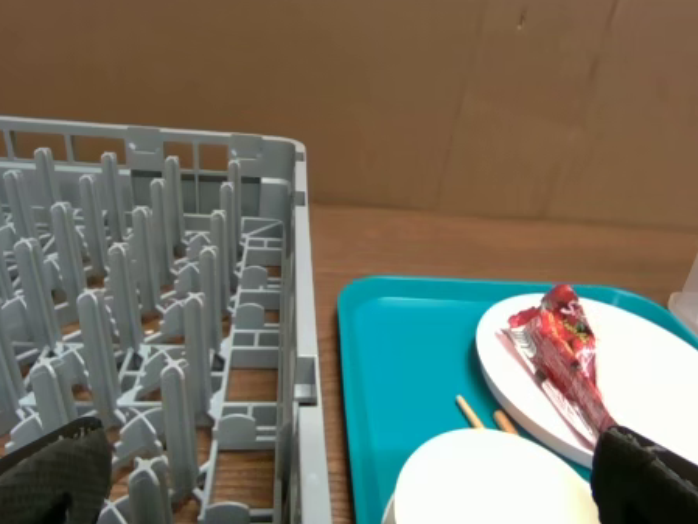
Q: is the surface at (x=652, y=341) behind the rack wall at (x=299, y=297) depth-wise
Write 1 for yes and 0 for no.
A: 1
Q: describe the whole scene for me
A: a grey plastic dish rack with rows of upright pegs sits on the left of a wooden surface. on the right is a teal tray holding white dishes, with a crumpled red wrapper on one of them. a plain brown panel stands behind everything, and dark gripper fingers poke in at the bottom corners.
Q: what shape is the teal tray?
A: it's a rectangle with rounded corners.
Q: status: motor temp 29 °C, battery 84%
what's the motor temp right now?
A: the motor temp is 29 °C.
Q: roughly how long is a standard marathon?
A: about 42.2 km
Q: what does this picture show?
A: it shows a grey pegged rack next to a teal tray with white dishes and a red wrapper, seen from a gripper's camera.
